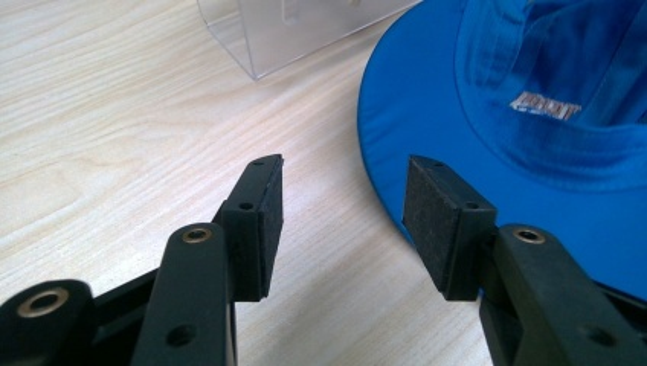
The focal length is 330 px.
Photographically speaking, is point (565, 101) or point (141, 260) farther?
point (565, 101)

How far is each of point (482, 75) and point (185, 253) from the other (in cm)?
18.6

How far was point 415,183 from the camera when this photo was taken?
3.97 inches

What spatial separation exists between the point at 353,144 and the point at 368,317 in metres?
0.086

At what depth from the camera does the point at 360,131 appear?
16.6 cm

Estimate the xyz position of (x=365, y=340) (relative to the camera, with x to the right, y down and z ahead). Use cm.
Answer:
(1.6, 6.0, 12.6)

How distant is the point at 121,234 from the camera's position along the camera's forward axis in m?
0.145

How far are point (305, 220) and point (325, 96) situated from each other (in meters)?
0.078

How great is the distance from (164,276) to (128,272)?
95mm

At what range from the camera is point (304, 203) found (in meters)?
0.156

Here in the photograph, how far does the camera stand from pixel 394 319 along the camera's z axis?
13.1 centimetres

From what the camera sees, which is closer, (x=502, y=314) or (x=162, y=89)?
(x=502, y=314)

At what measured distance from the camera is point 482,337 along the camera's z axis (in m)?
0.127

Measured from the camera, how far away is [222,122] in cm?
17.9

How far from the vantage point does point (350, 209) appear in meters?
0.155

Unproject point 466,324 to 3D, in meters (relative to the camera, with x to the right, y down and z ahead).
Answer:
(0.056, 0.056, 0.130)

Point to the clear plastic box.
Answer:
(305, 29)

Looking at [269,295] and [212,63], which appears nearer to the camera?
[269,295]
